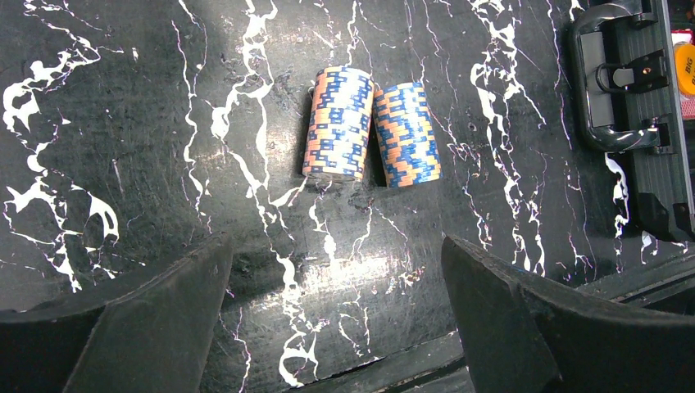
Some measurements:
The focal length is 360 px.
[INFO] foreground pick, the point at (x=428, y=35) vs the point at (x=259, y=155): point at (x=259, y=155)
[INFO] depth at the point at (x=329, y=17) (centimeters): 26
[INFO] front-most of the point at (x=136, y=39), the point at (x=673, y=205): point at (x=136, y=39)
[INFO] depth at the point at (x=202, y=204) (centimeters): 22
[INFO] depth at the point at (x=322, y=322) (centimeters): 25
